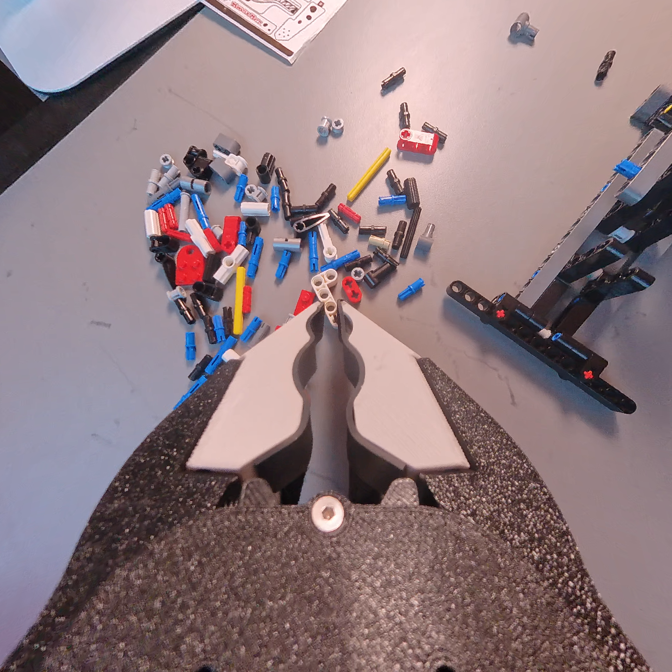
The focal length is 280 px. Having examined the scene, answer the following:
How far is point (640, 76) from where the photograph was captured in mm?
169

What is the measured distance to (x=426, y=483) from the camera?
0.06 metres

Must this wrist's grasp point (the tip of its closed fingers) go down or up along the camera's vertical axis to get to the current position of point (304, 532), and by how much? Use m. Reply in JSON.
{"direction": "down", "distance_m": 0.049}

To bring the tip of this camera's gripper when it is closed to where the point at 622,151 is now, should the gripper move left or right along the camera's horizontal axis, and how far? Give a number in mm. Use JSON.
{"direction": "right", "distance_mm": 167}

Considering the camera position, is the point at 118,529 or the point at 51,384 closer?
the point at 118,529

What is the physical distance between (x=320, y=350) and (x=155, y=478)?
10.5 cm

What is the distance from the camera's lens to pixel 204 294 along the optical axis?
159 millimetres

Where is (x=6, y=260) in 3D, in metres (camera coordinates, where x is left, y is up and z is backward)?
(0.206, 0.047, -0.176)

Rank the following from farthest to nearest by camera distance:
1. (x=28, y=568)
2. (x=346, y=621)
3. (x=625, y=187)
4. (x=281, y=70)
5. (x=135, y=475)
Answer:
(x=281, y=70), (x=28, y=568), (x=625, y=187), (x=135, y=475), (x=346, y=621)

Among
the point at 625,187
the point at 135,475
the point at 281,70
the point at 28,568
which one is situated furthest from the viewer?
the point at 281,70

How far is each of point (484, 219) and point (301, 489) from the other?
0.18 meters

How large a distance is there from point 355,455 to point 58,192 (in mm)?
245

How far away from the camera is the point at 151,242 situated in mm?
166

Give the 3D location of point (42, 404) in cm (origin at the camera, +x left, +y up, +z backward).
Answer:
(16.9, -3.9, -16.2)

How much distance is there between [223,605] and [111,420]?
0.16 metres

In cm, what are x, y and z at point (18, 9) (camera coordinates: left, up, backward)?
(22.3, 22.9, -19.8)

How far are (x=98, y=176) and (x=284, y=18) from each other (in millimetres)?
160

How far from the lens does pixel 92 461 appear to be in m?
0.16

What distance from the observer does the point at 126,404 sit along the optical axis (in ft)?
0.53

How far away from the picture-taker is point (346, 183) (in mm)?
172

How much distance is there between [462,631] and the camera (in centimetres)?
4.0

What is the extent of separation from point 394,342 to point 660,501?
162 millimetres

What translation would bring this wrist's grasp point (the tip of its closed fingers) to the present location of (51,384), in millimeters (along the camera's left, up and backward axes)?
(165, -42, -11)

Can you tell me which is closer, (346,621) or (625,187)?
(346,621)

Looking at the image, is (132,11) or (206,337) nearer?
(206,337)

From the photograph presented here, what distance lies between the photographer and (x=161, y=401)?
16.0cm

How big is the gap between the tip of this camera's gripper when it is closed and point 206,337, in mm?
77
